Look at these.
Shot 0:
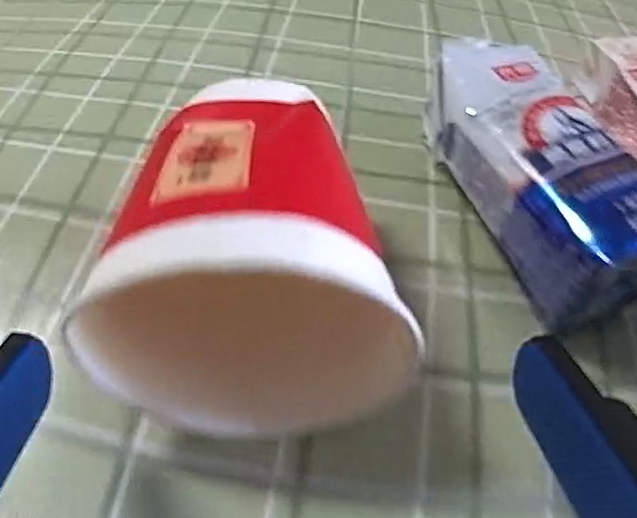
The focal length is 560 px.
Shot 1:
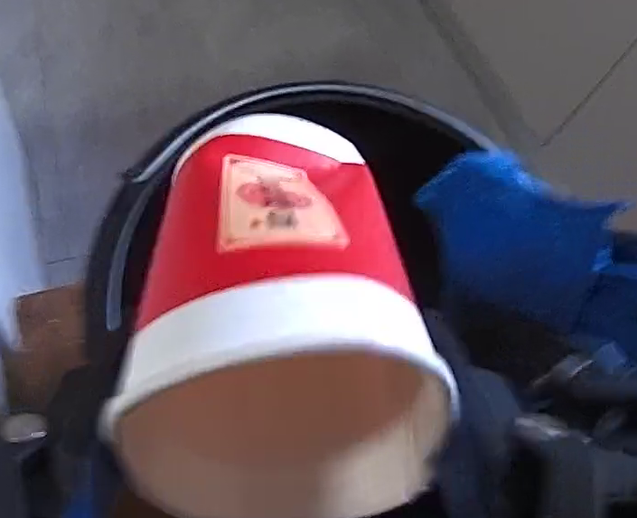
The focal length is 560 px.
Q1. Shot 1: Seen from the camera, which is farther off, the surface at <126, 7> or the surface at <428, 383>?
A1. The surface at <126, 7>

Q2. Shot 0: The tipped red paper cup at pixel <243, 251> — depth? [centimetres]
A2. 9.3 cm

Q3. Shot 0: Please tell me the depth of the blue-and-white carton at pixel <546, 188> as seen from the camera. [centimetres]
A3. 14.6 cm

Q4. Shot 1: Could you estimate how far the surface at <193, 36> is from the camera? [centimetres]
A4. 111.9 cm

